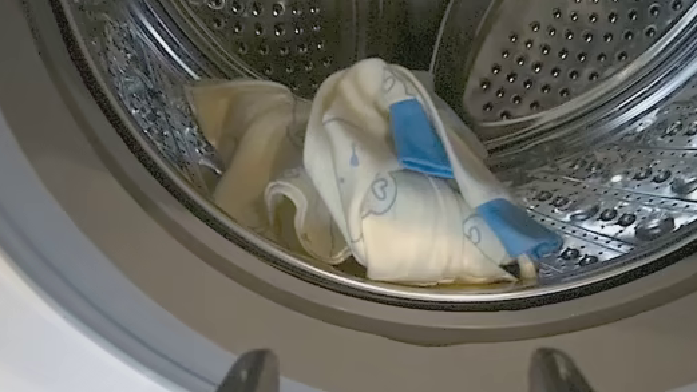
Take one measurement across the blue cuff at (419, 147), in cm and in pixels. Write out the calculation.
True span ≈ 3.9 cm
Opposite edges: (397, 102), (434, 176)
Span in pixels = √((434 − 397)² + (176 − 102)²) = 83 px
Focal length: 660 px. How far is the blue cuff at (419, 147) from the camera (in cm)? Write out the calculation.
Depth = focal length × true span ÷ span in pixels = 660 × 3.9 ÷ 83 = 31.0 cm
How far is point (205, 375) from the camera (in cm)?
23.7
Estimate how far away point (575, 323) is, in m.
0.293
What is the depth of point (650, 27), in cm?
48.7
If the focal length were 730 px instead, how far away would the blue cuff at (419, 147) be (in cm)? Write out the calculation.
Depth = focal length × true span ÷ span in pixels = 730 × 3.9 ÷ 83 = 34.3 cm
